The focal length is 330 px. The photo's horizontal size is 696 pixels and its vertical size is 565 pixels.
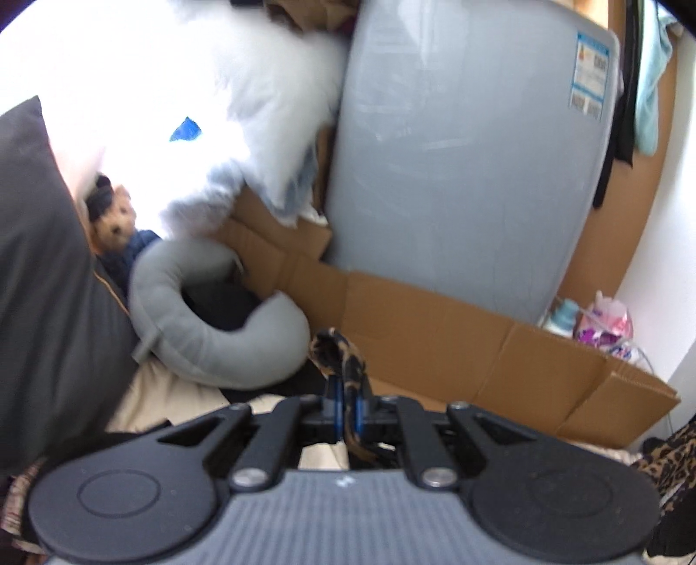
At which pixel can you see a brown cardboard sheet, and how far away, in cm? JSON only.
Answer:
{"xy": [457, 339], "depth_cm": 52.7}

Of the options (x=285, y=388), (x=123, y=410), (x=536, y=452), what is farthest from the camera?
(x=285, y=388)

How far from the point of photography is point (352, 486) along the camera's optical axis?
6.0 centimetres

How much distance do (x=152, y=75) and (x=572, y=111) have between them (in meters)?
0.650

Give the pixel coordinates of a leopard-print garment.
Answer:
(344,361)

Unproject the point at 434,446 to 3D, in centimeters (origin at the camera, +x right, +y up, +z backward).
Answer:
(2.2, -3.5, -7.3)

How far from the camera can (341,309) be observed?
0.586 meters

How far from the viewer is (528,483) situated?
5.1cm

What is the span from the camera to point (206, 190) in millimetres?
427

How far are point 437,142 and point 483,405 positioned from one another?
0.479 metres

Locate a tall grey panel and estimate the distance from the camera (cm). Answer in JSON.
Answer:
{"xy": [457, 151], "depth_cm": 41.2}

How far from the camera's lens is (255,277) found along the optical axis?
0.577 m

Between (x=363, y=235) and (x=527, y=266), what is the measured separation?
0.282 m

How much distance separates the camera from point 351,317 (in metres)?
0.589

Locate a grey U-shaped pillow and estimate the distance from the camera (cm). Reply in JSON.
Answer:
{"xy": [205, 335], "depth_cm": 40.8}

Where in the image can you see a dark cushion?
[48,282]

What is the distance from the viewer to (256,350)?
1.466 ft

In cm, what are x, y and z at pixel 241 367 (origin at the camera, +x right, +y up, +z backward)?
(-14.4, -8.3, -42.6)

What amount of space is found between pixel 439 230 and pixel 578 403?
1.384 ft

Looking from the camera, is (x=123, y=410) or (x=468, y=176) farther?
(x=468, y=176)

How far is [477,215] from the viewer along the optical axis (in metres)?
0.450

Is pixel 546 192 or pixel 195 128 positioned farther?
pixel 195 128
